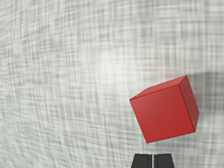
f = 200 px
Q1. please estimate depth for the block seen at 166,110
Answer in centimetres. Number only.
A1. 15.1

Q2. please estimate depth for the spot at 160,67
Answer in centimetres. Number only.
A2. 20.1

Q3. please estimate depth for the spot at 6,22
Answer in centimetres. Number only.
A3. 31.3

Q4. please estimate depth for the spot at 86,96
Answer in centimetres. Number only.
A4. 25.3

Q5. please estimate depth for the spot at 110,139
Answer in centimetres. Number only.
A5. 24.8

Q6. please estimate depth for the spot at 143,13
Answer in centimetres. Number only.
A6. 19.9

